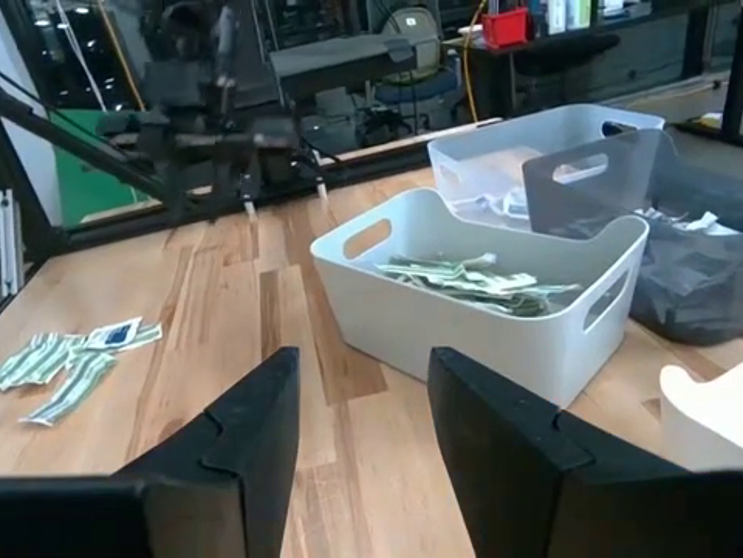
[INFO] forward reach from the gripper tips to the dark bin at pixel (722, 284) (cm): 20
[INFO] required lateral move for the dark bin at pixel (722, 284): right
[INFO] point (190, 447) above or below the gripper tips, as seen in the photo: below
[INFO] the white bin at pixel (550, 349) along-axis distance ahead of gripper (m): 0.14
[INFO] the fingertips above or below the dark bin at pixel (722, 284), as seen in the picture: below
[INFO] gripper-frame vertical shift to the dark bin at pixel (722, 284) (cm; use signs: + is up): -6
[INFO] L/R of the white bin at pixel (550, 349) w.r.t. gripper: right
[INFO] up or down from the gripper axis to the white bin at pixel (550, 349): down
